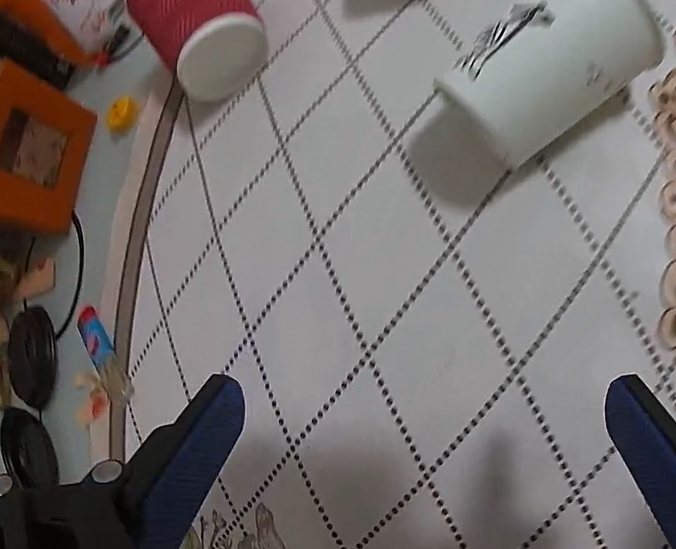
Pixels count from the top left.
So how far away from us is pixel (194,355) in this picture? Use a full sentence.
Pixel (194,355) sits 9.7 inches from the camera.
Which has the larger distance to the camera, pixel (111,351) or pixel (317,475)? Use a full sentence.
Of pixel (111,351) and pixel (317,475), the more remote from the camera is pixel (111,351).
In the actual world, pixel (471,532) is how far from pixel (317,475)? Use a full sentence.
The real-world distance between pixel (471,532) and pixel (317,475) is approximately 3.1 inches.
